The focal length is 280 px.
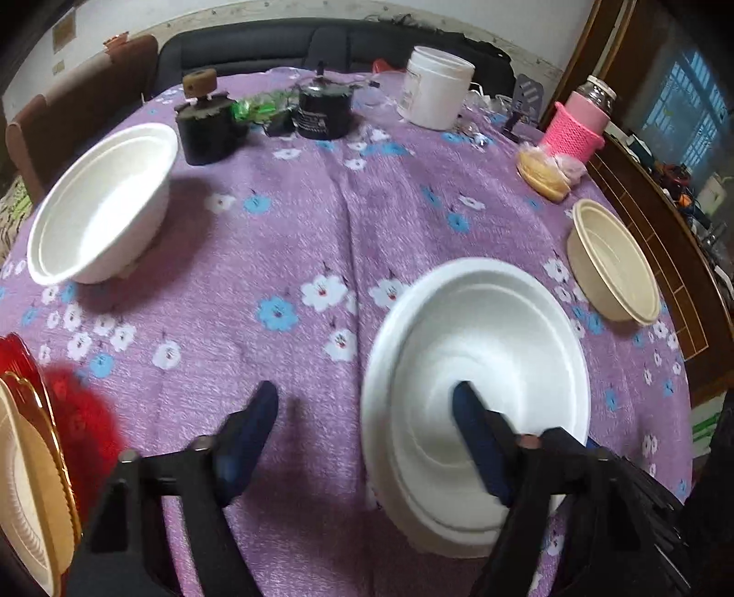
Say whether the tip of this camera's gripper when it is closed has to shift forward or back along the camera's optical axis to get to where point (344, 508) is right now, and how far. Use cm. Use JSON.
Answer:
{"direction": "back", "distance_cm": 1.9}

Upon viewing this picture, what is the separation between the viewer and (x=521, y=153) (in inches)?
11.68

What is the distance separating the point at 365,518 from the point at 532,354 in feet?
0.408

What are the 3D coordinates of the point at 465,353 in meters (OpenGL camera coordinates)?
(0.054, -0.024, -0.146)

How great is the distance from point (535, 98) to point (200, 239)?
1.678 feet

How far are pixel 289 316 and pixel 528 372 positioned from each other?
0.141m

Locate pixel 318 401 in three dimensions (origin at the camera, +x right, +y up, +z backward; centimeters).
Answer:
(-2.4, -4.6, -13.6)

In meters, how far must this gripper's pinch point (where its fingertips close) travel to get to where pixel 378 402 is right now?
0.043

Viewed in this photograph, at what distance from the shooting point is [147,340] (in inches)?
5.19

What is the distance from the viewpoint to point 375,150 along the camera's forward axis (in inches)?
9.67

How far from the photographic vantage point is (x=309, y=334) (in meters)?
0.153

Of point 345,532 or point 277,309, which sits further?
point 277,309

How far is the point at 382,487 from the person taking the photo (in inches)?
3.19

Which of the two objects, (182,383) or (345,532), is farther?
(182,383)

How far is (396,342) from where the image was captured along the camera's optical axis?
0.309 feet

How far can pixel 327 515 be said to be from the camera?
109 mm

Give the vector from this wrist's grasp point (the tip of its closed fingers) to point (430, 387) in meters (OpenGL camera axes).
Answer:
(0.033, -0.005, -0.007)

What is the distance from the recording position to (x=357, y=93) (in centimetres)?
34.0

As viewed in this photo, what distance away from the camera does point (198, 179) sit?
0.202 meters

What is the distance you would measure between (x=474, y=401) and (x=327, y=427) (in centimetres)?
7.2

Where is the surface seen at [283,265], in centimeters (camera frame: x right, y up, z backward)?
(-5.2, 2.8, -17.2)

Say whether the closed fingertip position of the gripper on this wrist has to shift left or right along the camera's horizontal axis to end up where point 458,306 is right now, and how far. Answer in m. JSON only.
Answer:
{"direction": "right", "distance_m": 0.044}

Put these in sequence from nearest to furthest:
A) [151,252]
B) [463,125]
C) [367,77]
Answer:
[151,252], [463,125], [367,77]

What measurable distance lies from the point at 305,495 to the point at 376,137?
30.2cm

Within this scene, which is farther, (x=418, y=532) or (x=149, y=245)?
(x=149, y=245)

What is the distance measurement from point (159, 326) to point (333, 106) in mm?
251

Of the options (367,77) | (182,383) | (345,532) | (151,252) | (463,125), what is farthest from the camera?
(367,77)
